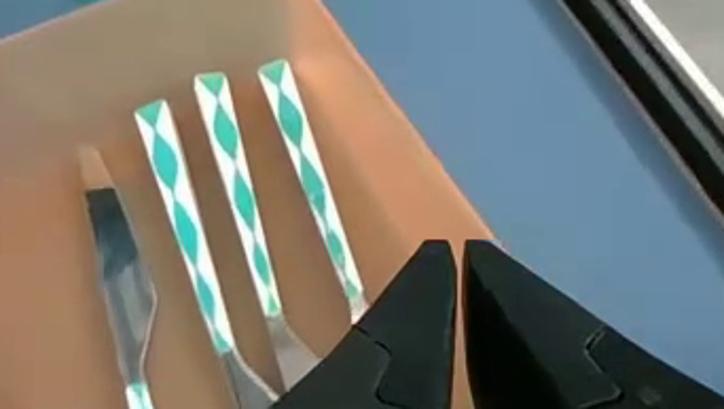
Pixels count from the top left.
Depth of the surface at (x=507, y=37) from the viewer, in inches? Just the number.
13.7
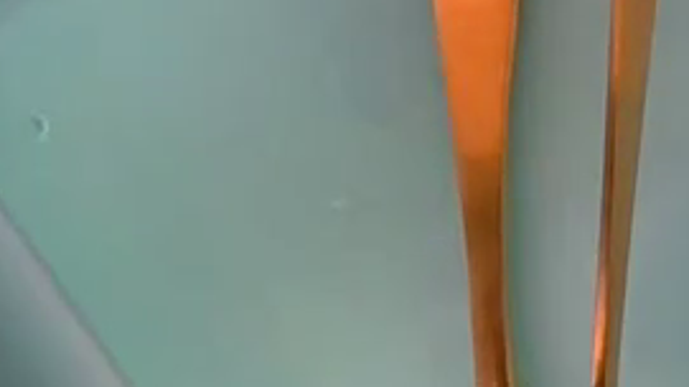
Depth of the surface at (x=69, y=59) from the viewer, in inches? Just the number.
6.0
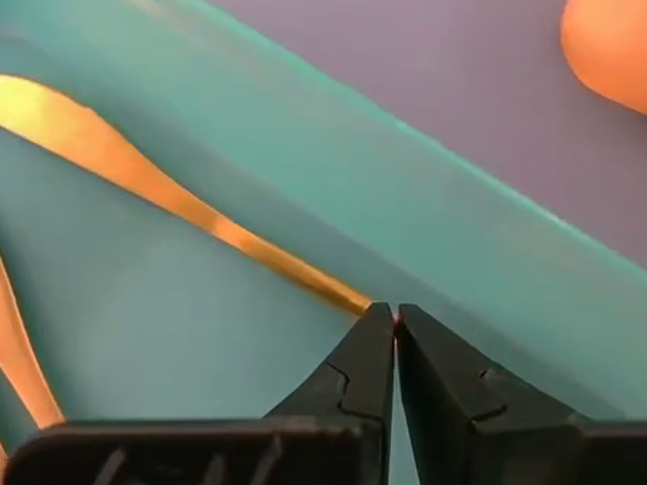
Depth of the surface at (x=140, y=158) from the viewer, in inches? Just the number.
5.1
